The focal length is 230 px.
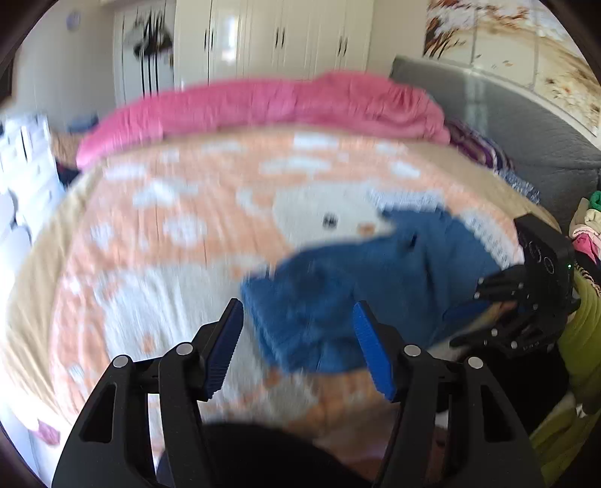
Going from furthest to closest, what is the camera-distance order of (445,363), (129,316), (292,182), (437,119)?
(437,119), (292,182), (129,316), (445,363)

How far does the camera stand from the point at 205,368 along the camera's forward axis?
66 mm

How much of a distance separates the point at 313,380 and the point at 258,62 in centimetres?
291.6

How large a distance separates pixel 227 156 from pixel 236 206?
0.247 meters

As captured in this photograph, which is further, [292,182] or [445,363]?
[292,182]

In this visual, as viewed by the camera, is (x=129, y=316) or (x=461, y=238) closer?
(x=129, y=316)

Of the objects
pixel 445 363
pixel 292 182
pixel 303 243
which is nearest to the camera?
pixel 445 363

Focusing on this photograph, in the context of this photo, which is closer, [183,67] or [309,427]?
[309,427]

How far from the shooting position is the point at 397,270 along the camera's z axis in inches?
11.56

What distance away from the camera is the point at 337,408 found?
0.194 metres

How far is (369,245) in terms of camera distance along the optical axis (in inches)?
12.49

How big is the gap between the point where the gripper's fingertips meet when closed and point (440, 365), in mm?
85

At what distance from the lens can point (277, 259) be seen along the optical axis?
31.0cm

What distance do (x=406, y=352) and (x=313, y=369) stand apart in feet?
0.505

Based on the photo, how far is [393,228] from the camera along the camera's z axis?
1.269 feet

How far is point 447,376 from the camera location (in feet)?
0.200

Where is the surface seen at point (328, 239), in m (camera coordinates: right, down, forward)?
(0.048, -0.012, 0.352)

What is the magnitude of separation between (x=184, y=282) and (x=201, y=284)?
24mm

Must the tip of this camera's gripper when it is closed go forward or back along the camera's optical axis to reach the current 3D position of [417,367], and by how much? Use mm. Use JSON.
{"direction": "back", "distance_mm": 68}

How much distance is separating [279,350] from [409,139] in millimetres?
1116

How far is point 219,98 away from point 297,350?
87.1 cm

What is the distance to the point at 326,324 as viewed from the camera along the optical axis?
0.218m

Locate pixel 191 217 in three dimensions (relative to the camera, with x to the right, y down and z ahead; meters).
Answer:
(-0.180, -0.051, 0.360)

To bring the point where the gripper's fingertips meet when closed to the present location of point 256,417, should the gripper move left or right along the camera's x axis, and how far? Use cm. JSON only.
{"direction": "left", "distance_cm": 3.9}

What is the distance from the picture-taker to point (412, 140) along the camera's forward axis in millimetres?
953

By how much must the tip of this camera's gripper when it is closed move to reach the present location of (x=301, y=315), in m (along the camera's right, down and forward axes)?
(0.005, 0.034, 0.095)

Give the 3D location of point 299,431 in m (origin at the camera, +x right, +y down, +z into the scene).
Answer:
(0.002, 0.181, 0.173)
